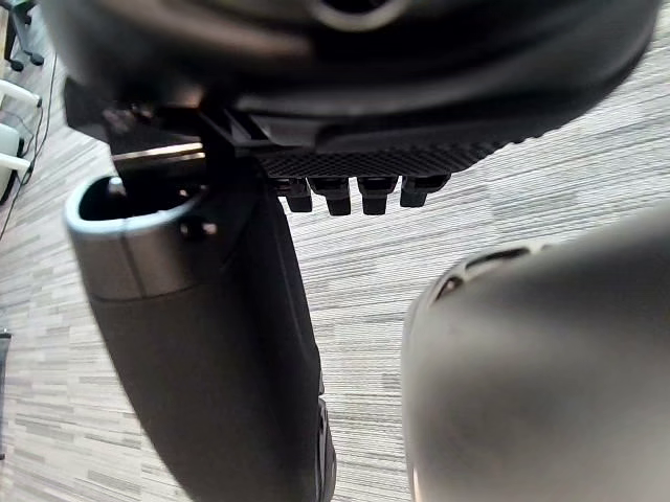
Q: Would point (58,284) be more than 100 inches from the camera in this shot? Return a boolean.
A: False
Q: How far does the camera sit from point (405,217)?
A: 25 inches
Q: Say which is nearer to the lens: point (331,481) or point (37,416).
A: Point (331,481)
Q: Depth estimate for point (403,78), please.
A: 2 inches
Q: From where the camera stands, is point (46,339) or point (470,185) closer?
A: Point (470,185)
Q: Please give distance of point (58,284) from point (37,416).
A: 20 inches
